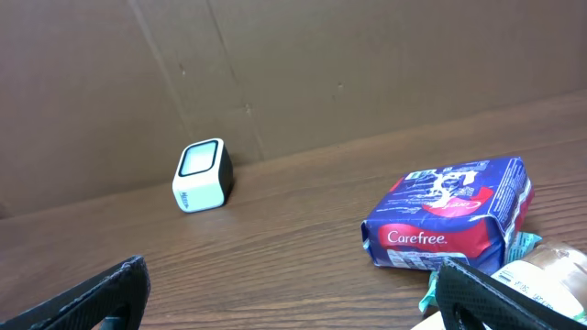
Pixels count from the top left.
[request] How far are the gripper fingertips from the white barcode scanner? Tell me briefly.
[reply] 44.9 cm away.
